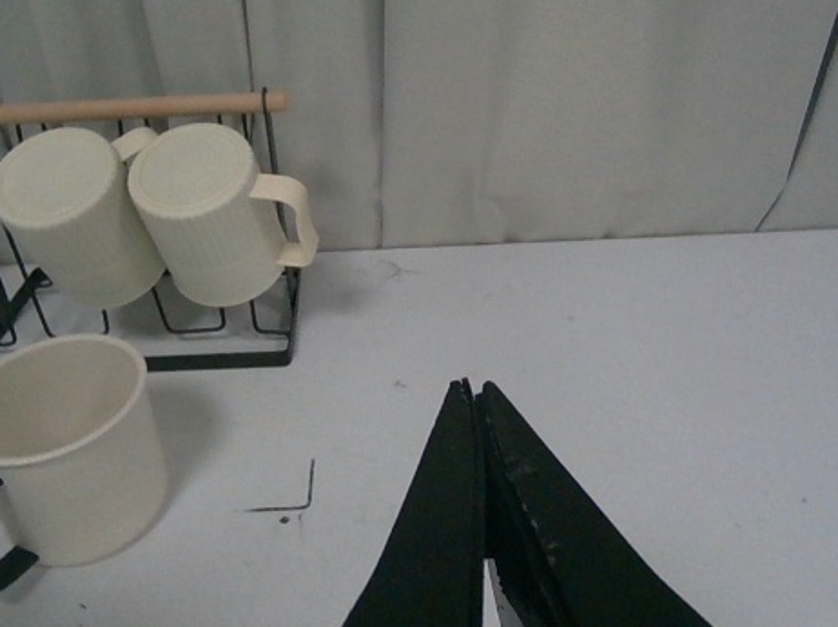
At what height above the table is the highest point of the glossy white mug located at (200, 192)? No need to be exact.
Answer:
17cm.
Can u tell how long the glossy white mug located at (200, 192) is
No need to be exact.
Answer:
12cm.
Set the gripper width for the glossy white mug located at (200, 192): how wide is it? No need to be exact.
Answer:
8cm.
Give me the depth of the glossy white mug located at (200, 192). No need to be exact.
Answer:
41cm.
